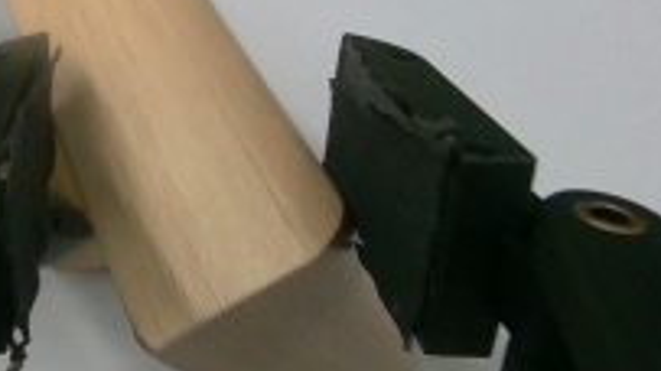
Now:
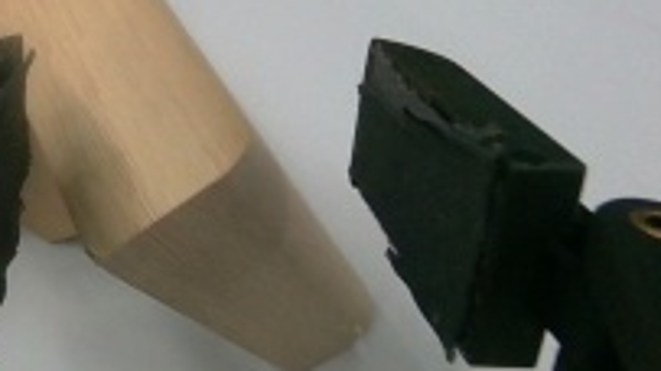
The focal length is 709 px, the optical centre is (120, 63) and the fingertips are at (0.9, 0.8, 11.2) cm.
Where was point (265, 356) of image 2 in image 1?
out of view
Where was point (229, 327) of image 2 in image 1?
out of view
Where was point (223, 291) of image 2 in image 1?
[275, 369]
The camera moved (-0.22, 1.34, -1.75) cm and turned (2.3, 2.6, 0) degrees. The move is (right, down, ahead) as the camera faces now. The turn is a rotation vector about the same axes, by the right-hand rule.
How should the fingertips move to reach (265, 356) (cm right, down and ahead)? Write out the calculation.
In image 1: out of view, so can't triangulate
Estimated depth ≈ 17.1 cm
Right of the camera = (x - centre x) × depth / focal length = (265 - 120) × 17.1 / 709 = 3.5 cm
Down from the camera = (y - centre y) × depth / focal length = (356 - 63) × 17.1 / 709 = 7.1 cm
From the fingertips = (right, down, depth) - fingertips = (3.5, 7.1, 17.1) - (0.9, 0.8, 11.2) = (2.6, 6.3, 5.9) cm
Is that point where the fingertips would close? no
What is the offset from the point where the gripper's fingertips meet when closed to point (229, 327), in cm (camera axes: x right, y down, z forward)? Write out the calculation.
In image 1: out of view, so can't triangulate
Estimated depth ≈ 14.4 cm
Right of the camera = (x - centre x) × depth / focal length = (229 - 120) × 14.4 / 709 = 2.2 cm
Down from the camera = (y - centre y) × depth / focal length = (327 - 63) × 14.4 / 709 = 5.4 cm
From the fingertips = (right, down, depth) - fingertips = (2.2, 5.4, 14.4) - (0.9, 0.8, 11.2) = (1.3, 4.6, 3.2) cm
Is that point where the fingertips would close? no
